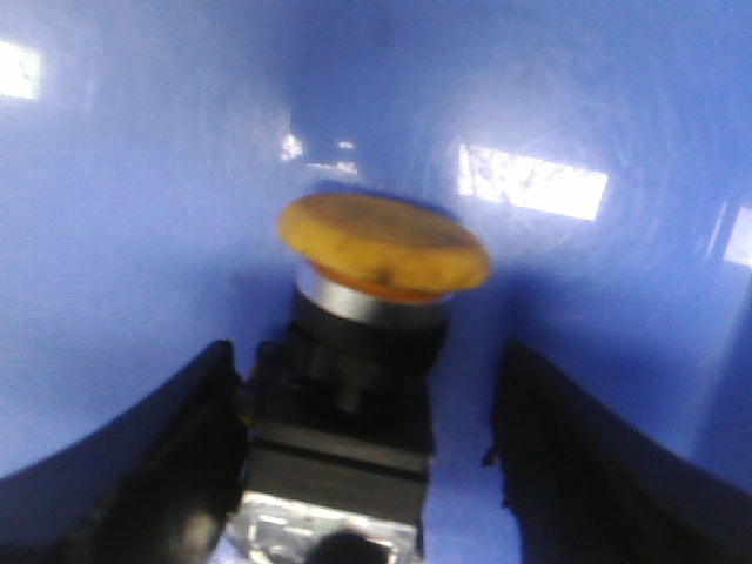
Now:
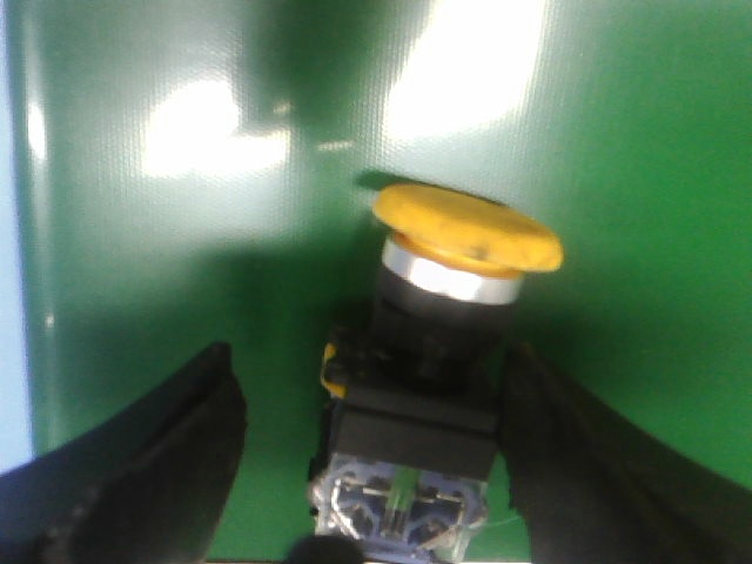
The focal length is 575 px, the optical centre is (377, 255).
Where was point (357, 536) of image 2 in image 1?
out of view
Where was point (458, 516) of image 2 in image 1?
moved
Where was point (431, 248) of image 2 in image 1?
moved
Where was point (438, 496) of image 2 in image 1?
moved
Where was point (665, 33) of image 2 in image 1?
out of view
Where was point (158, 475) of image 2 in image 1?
on the gripper
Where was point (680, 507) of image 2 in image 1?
on the gripper
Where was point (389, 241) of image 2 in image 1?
moved
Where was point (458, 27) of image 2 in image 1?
out of view
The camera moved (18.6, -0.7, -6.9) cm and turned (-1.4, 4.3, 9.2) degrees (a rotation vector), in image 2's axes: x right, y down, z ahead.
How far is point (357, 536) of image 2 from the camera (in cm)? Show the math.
In image 1: out of view, so can't triangulate
Estimated depth ~ 11.3 cm
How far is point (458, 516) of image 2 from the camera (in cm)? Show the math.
In image 1: it moved, so can't triangulate
Estimated depth ~ 11.5 cm
